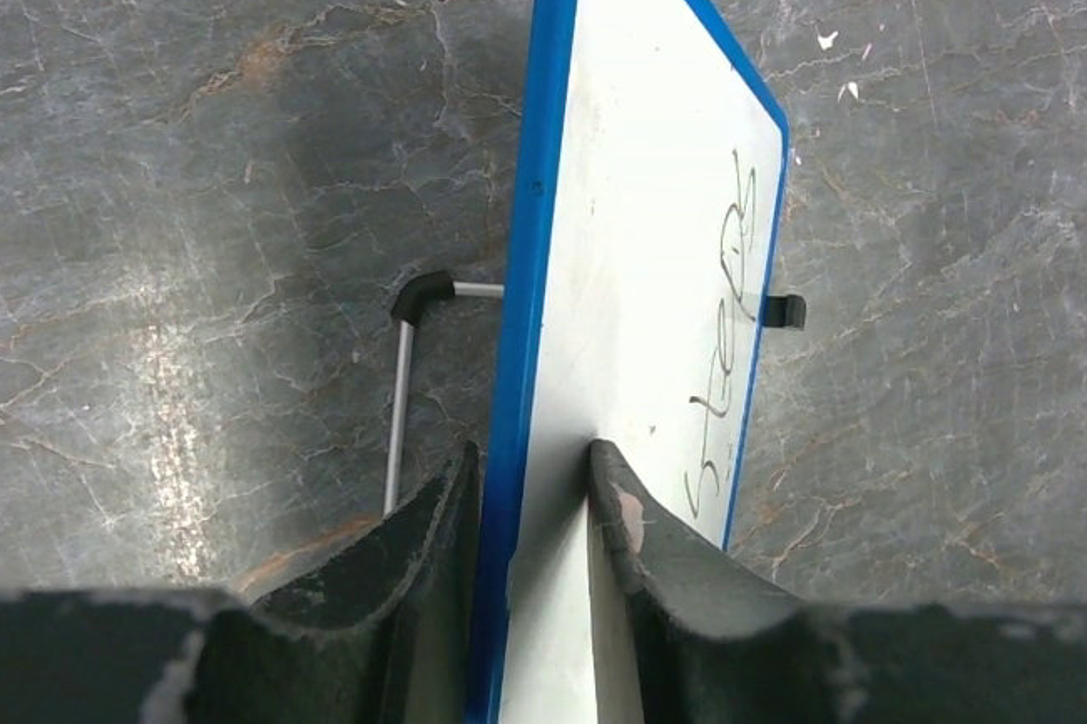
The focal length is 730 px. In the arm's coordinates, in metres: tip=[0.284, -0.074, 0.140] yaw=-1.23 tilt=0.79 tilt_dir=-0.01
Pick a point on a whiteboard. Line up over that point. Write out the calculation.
Whiteboard: pixel (654, 144)
Going straight down, the gripper lands at: (530, 455)
Offset right in the picture ≈ 0.035 m
Offset up in the picture ≈ 0.065 m
Picture right, in the arm's axes = (cos(yaw), sin(yaw)) = (cos(-1.23), sin(-1.23)) = (0.334, -0.942)
Picture up, in the arm's axes = (-sin(yaw), cos(yaw)) = (0.942, 0.334)
Move = offset right × picture right + offset up × picture up = 0.035 × (0.334, -0.942) + 0.065 × (0.942, 0.334) = (0.073, -0.011) m
Target = tip + move = (0.284, -0.074) + (0.073, -0.011) = (0.357, -0.085) m
Length of the move = √(0.073² + (-0.011)²) = 0.074 m
Lined up to begin with (within 0.02 m)? 0.074 ≥ 0.02, so no
